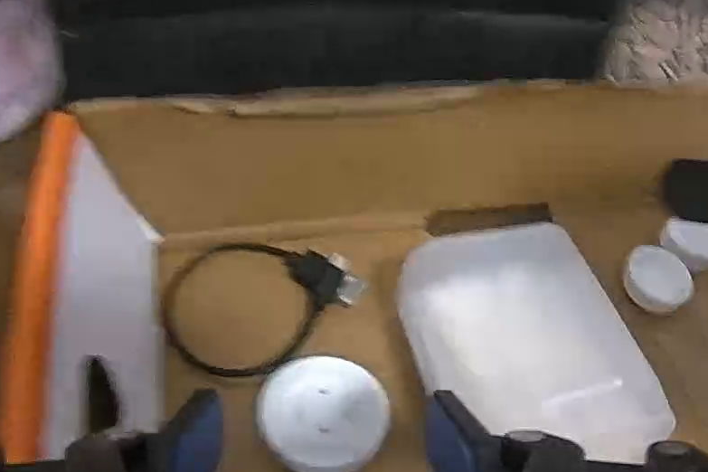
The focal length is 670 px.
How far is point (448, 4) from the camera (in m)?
0.281
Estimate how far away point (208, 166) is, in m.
0.234
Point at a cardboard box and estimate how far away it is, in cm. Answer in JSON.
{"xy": [416, 137], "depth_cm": 24.0}
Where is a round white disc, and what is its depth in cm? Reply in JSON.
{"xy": [323, 427], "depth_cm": 20.1}
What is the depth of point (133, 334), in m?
0.210
